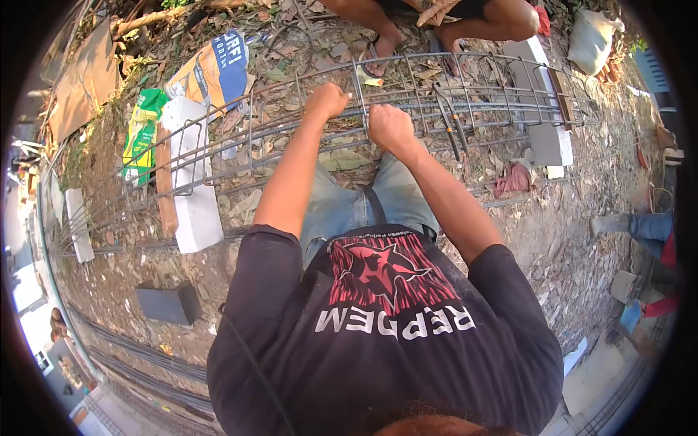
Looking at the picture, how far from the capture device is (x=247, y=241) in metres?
0.295

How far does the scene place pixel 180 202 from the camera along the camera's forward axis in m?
0.609

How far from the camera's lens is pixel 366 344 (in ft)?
0.593

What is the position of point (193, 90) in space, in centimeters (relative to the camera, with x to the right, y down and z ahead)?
(-67.9, -54.6, 69.3)

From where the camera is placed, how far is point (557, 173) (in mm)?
733

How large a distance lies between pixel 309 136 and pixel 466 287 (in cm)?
34.8

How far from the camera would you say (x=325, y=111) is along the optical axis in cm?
40.3

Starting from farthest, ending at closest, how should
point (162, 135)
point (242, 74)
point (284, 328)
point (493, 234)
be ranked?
point (242, 74)
point (162, 135)
point (493, 234)
point (284, 328)

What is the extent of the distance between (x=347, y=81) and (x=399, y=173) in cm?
42.3

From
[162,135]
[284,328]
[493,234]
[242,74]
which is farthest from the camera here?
[242,74]

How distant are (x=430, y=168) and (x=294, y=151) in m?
0.239

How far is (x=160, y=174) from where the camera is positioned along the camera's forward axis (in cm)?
54.5

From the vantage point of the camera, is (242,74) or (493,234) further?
(242,74)

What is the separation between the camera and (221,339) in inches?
7.65

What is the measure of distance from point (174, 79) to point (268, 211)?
3.178 feet

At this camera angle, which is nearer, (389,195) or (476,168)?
(389,195)

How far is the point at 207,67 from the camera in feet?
2.118

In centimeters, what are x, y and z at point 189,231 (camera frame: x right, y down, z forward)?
(-55.0, 5.9, 63.3)

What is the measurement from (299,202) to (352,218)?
0.219 metres

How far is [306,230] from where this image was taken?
568 millimetres

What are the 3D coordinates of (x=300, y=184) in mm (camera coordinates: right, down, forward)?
(-79, -50, 362)

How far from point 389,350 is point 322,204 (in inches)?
17.30

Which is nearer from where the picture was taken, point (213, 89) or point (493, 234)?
point (493, 234)
